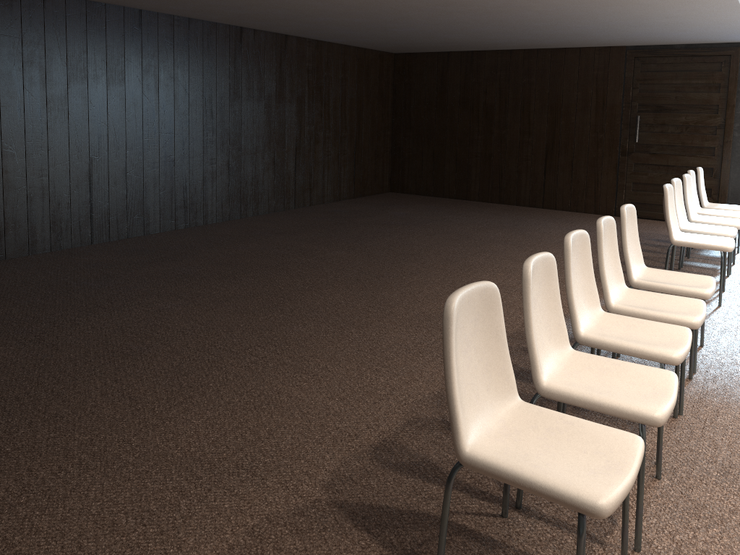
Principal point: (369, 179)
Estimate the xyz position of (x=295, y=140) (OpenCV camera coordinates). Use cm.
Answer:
(-106, -56, 909)

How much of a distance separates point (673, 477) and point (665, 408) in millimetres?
650

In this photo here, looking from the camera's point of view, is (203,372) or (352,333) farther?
(352,333)

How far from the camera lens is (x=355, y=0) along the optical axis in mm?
5873

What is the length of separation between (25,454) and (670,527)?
2.52 m

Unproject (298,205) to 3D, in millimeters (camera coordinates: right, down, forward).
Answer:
(-1041, 379, 9262)

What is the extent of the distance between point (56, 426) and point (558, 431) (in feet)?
7.21

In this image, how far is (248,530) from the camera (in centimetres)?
218

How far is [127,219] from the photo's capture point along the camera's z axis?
270 inches

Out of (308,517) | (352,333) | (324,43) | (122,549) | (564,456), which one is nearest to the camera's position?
(564,456)

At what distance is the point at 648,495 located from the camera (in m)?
2.45

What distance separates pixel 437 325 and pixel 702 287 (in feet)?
5.42

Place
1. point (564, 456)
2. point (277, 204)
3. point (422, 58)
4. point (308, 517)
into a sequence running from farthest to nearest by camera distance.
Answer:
1. point (422, 58)
2. point (277, 204)
3. point (308, 517)
4. point (564, 456)

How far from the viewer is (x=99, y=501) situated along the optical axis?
2.32 meters

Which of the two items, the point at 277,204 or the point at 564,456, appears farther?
the point at 277,204

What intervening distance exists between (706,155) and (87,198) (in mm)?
7774

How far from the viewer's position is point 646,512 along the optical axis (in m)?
2.34

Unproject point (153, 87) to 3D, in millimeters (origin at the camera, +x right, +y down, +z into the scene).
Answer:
(-2391, -1023, 6997)

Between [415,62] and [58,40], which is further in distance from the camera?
[415,62]

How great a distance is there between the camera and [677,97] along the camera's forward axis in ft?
28.6

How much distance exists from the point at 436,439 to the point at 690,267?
4429 mm

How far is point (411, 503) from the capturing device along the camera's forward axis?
236 cm

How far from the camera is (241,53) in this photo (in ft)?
26.5
